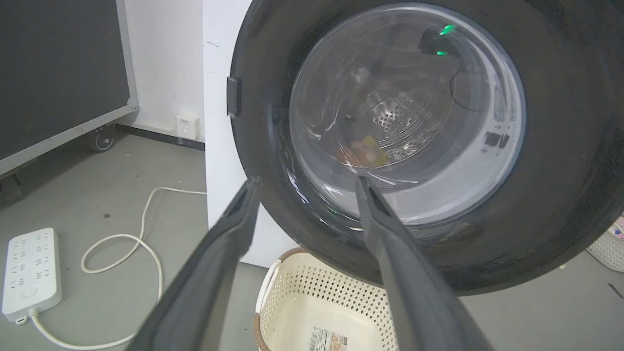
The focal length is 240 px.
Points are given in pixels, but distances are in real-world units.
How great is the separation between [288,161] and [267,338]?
37.5cm

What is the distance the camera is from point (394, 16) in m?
0.325

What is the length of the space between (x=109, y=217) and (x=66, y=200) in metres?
0.184

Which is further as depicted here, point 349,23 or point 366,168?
point 366,168

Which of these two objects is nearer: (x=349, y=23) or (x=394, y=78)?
(x=349, y=23)

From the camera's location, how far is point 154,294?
0.551 metres

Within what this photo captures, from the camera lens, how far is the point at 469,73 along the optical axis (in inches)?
14.09

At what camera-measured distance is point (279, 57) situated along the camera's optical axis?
0.358 m

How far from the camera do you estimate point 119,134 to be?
3.716 feet

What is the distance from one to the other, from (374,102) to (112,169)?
1017 millimetres

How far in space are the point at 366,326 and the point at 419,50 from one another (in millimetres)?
597

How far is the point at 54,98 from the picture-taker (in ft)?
2.292

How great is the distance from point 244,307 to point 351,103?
20.52 inches

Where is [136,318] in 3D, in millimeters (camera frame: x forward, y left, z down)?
(501, 374, 323)

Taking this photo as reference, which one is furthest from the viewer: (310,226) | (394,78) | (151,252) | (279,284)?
(151,252)

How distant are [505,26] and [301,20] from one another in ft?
0.868

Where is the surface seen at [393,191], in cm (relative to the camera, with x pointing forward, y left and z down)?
(48.1, -17.1, 4.3)

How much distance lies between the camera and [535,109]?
321mm

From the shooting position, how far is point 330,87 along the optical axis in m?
0.411

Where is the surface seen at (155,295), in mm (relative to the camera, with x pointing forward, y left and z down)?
(547, 359, 293)

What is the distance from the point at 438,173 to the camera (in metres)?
0.449

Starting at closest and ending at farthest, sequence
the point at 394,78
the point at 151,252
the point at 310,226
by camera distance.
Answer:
the point at 394,78 < the point at 310,226 < the point at 151,252

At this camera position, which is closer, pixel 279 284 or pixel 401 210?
pixel 401 210
